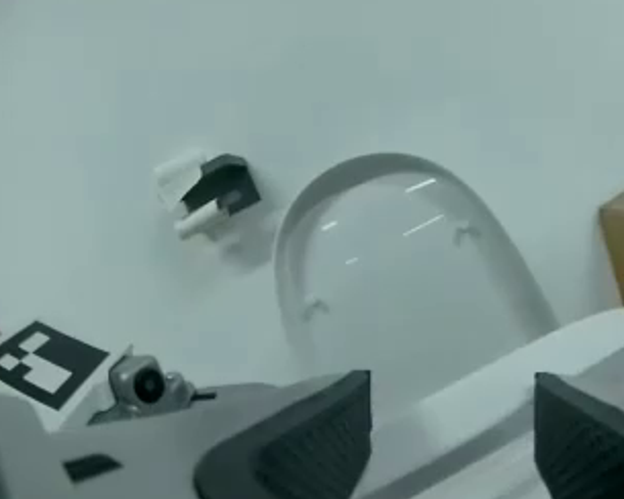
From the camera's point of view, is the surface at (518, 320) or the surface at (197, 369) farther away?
surface at (197, 369)
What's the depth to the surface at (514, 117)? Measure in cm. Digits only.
54.9
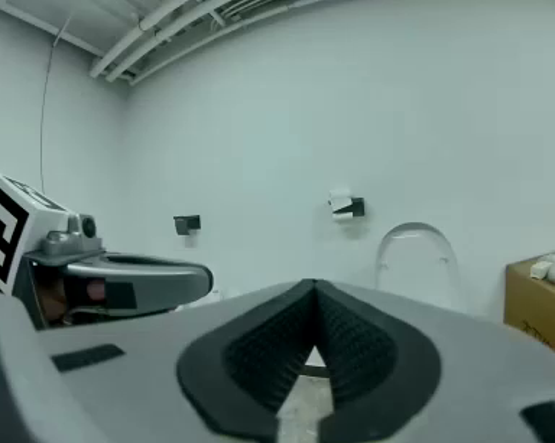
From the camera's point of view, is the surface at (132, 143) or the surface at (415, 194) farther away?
surface at (132, 143)
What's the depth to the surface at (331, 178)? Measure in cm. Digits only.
113.9
